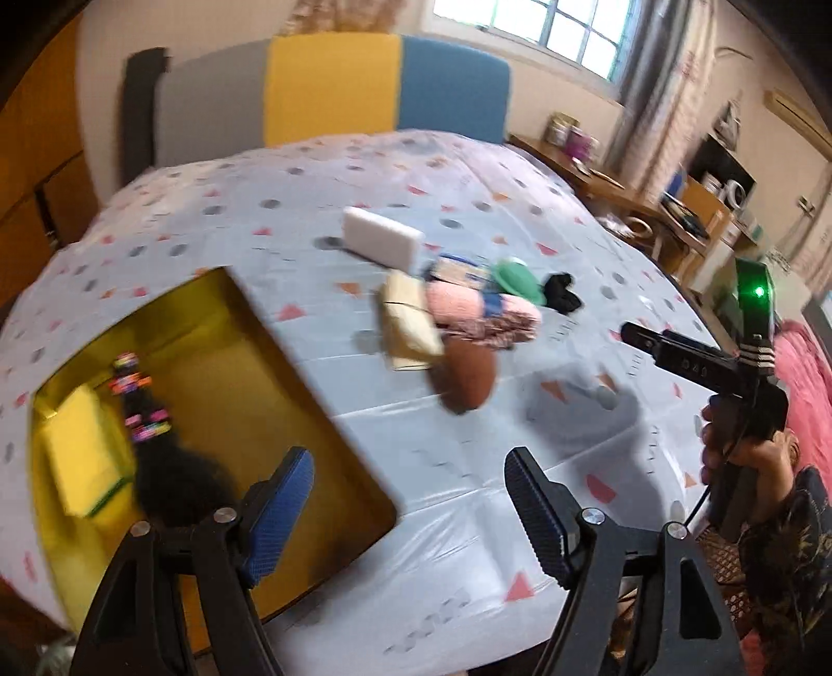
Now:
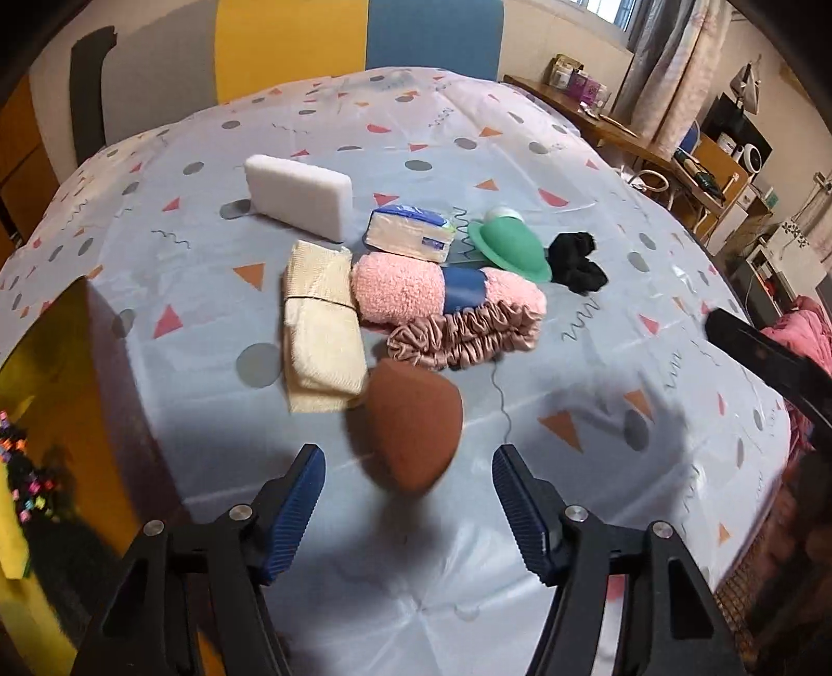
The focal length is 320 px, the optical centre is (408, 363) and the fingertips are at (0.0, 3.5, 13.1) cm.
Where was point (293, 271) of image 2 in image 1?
[390, 287]
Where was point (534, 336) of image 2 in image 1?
[535, 332]
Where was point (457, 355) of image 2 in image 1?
[487, 341]
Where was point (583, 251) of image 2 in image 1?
[565, 285]
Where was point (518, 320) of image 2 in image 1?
[524, 322]
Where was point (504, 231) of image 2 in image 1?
[514, 272]
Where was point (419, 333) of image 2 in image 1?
[468, 327]
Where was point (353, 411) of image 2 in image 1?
[430, 369]
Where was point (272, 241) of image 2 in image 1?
[360, 268]
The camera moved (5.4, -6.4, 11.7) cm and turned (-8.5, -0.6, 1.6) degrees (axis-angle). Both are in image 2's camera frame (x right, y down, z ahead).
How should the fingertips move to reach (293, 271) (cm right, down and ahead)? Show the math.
Same point in image 1: (390, 287)
Lens distortion: too large to triangulate
Depth by eye ≈ 18.1 cm
Right of the camera ≈ -7.0 cm
Down from the camera ≈ -5.6 cm
Offset = (right, down, depth) − fingertips = (-7.0, -5.6, 18.1) − (0.0, 3.5, 13.1) = (-7.0, -9.1, 5.0) cm
Would closing now pinch that exact spot? no
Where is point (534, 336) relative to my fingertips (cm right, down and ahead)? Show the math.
Same point in image 1: (535, 332)
Lens distortion: small
With the camera's turn undone = (535, 332) rotated by (8.5, 0.6, -1.6) degrees = (541, 279)
Parallax in y = 279 − 336 = -57 px
Pixels from centre = 279 − 363 = -84 px
Depth = (focal length × move down − pixels from centre × move ahead) ÷ parallax = (320 × (-6.4) − (-84) × 11.7) ÷ (-57) = (-2048 − (-982.8)) ÷ (-57) = -1065.2 ÷ (-57) = 18.7 cm
Right of the camera ≈ 7.8 cm
Down from the camera ≈ -1.7 cm
Offset = (right, down, depth) − fingertips = (7.8, -1.7, 18.7) − (0.0, 3.5, 13.1) = (7.8, -5.2, 5.6) cm
Would closing now pinch that exact spot? no
